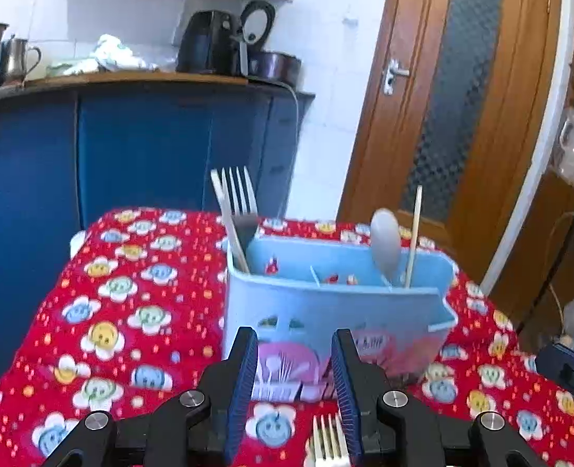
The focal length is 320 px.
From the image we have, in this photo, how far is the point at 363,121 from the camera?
1.476m

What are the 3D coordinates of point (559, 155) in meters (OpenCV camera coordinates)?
(1.120, -0.350, 0.953)

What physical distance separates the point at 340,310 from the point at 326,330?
0.057 ft

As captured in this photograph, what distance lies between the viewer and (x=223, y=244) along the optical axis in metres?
0.430

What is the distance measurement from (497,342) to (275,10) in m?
1.720

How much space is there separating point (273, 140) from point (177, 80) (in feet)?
2.320

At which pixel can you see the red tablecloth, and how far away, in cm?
[148,314], 28.3 cm

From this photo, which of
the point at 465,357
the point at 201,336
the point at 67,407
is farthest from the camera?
the point at 465,357

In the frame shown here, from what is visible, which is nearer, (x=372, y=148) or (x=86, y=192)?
(x=86, y=192)

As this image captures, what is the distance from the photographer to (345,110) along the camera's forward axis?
151.4 cm

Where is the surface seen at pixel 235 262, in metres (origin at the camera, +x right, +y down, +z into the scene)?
(-0.034, 0.019, 0.212)

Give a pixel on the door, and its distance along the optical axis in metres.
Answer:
[456, 68], 1.207 metres

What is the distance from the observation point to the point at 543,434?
0.191 meters

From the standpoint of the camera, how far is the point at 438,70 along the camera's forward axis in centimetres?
124.4

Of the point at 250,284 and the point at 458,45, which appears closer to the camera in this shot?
the point at 250,284

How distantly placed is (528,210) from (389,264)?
1387 mm

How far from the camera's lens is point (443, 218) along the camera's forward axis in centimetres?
148.3

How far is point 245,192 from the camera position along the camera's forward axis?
233mm

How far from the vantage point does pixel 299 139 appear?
5.406ft
